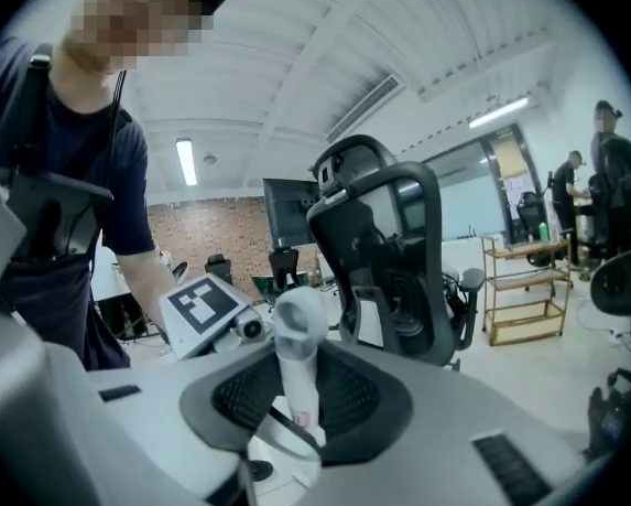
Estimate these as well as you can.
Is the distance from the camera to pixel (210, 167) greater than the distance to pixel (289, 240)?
Yes

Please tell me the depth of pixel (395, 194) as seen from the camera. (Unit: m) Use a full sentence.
In this image, the depth of pixel (395, 194) is roughly 0.40 metres.

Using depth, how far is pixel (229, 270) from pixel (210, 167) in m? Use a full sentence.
The direct distance between pixel (229, 270) and pixel (210, 167) works out to 1.99 metres.

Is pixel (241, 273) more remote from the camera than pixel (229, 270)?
Yes

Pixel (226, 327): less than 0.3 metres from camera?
Yes

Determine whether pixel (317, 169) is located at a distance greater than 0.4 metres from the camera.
Yes

